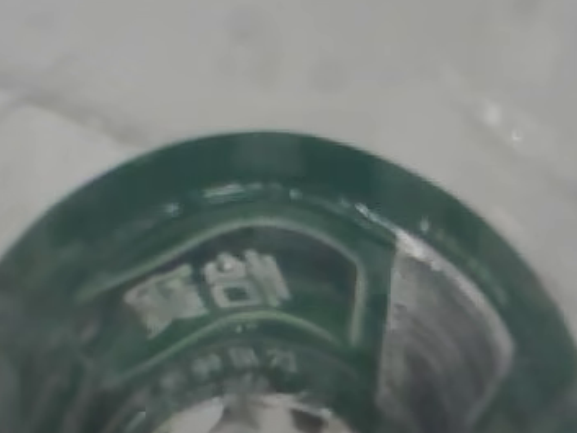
camera-to-spot at pixel (568,198) distance (mm): 471
farther from camera (the spot at pixel (85,71) vs the spot at pixel (407,103)): spot at pixel (85,71)
the spot at pixel (172,20) camera distance (mm): 542
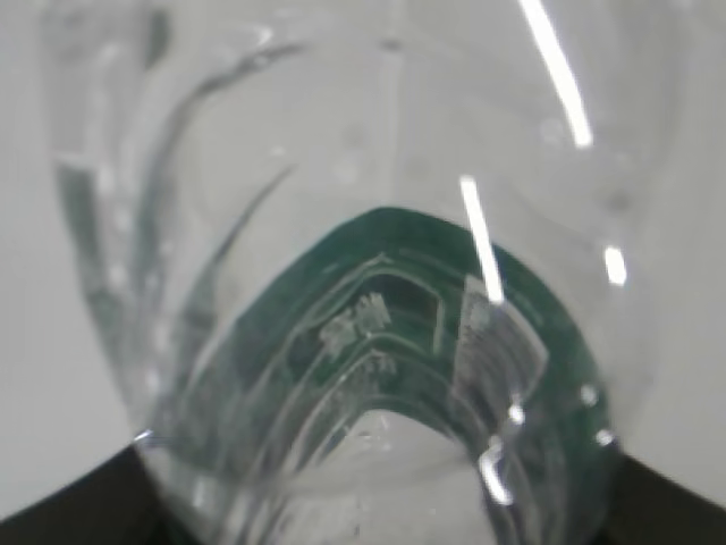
camera-to-spot at pixel (87,382) distance (mm): 371
the spot at pixel (53,427) camera distance (mm): 364
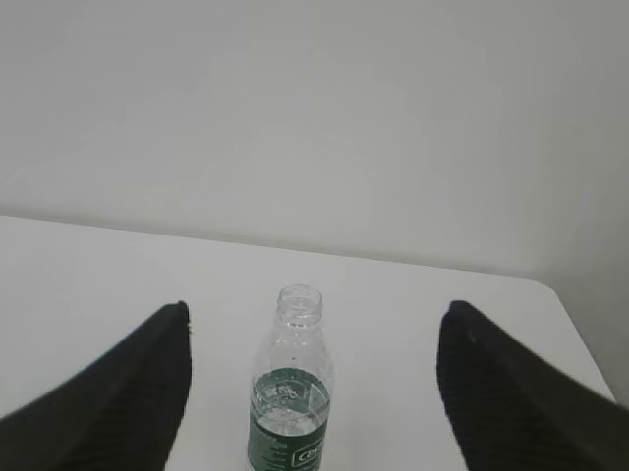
camera-to-spot at pixel (593,325) distance (mm): 697
the spot at pixel (57,371) camera distance (mm): 450
